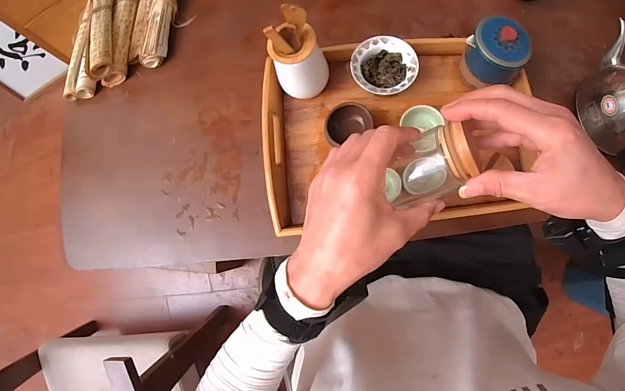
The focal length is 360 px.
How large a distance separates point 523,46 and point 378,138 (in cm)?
24.9

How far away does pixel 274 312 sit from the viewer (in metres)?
0.281

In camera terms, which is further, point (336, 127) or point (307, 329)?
point (336, 127)

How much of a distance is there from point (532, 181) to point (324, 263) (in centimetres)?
16.5

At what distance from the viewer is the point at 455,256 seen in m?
0.499

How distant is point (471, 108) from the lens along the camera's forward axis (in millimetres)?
228

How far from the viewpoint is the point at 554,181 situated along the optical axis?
8.09 inches

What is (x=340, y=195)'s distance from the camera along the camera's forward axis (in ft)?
0.848

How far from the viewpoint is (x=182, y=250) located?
515 millimetres

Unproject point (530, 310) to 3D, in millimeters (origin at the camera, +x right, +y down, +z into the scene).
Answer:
(347, 189, 479)

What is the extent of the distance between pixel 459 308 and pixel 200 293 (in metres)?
1.023

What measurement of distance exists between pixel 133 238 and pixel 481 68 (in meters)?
0.576

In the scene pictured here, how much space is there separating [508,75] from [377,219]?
0.917 ft

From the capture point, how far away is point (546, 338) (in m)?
1.035

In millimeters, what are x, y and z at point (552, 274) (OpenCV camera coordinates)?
(789, 266, 977)

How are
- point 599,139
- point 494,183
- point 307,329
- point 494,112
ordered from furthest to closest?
point 599,139, point 307,329, point 494,183, point 494,112

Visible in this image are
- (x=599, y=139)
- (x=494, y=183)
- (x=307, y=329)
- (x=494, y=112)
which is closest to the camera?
(x=494, y=112)

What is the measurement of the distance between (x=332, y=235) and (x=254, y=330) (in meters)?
0.117

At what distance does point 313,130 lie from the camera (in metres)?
0.482

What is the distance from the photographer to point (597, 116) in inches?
15.16

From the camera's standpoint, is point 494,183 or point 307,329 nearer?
point 494,183

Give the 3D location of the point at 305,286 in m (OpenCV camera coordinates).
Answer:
(-0.007, 0.069, 0.269)

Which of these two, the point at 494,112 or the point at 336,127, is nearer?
the point at 494,112
